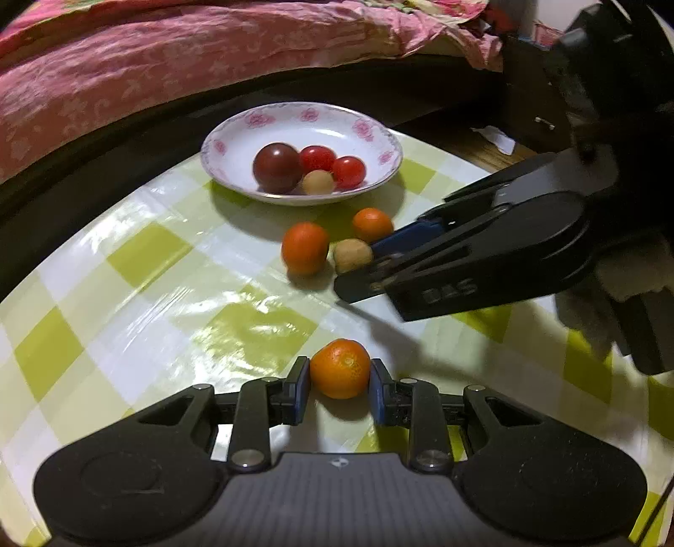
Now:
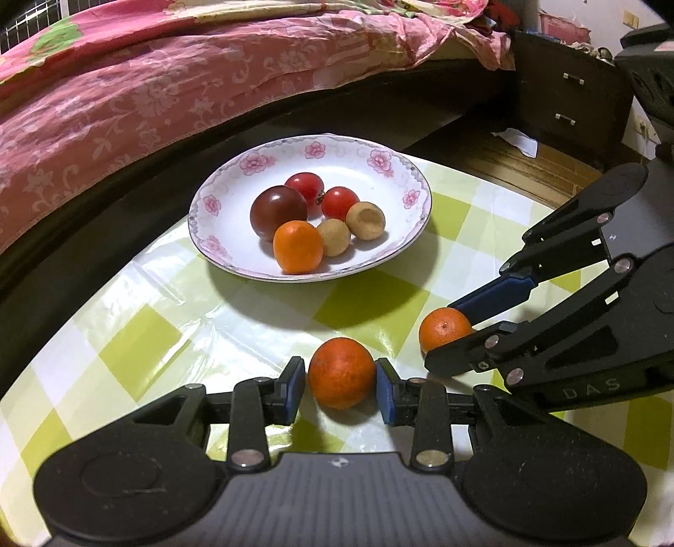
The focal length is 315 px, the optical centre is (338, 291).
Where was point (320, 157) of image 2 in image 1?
[314, 121]
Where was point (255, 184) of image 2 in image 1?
[257, 137]
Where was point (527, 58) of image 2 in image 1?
[516, 63]
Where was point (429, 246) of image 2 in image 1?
[397, 195]
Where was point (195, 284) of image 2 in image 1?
[200, 206]
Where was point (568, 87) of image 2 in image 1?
[550, 94]
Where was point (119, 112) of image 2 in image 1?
[151, 61]
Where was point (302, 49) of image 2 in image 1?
[308, 30]
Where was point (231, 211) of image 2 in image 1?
[236, 155]
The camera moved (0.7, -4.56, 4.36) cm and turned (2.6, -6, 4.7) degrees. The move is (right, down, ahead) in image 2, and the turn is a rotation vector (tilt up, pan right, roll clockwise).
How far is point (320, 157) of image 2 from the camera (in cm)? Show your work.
In image 1: (314, 121)
Lens distortion: too large to triangulate
Estimated depth ≈ 27.6 cm
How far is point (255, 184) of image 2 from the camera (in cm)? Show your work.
In image 1: (257, 137)
Lens distortion: too large to triangulate
Estimated depth ≈ 26.1 cm
